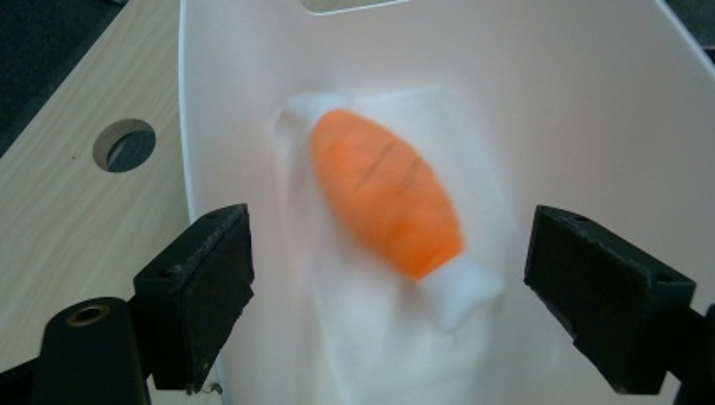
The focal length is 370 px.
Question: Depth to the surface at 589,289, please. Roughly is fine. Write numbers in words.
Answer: seventy-eight millimetres

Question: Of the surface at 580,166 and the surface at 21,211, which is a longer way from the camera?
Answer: the surface at 21,211

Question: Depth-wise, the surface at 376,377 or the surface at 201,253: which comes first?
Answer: the surface at 201,253

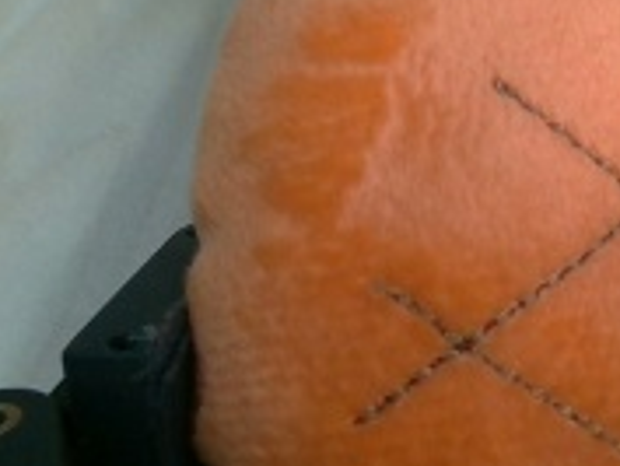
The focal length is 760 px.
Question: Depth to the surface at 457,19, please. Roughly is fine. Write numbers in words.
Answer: sixty-seven millimetres

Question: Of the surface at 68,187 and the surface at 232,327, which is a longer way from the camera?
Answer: the surface at 68,187

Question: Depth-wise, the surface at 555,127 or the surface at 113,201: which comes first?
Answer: the surface at 555,127

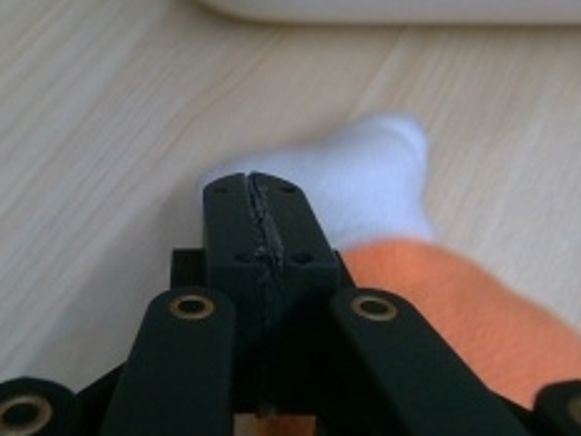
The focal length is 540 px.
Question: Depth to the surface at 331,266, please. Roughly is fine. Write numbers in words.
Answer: eighty-two millimetres

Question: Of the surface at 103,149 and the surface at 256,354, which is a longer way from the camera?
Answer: the surface at 103,149

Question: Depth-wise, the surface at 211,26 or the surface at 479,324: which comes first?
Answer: the surface at 479,324

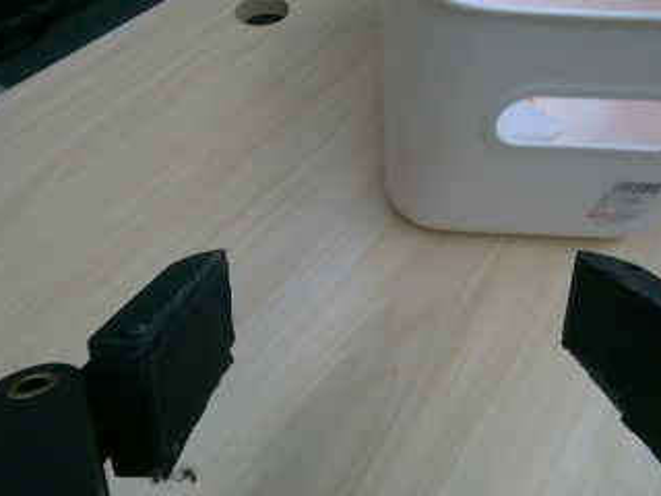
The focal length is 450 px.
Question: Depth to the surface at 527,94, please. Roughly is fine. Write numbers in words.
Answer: one hundred seventy-three millimetres

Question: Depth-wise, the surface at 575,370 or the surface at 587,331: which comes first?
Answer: the surface at 587,331

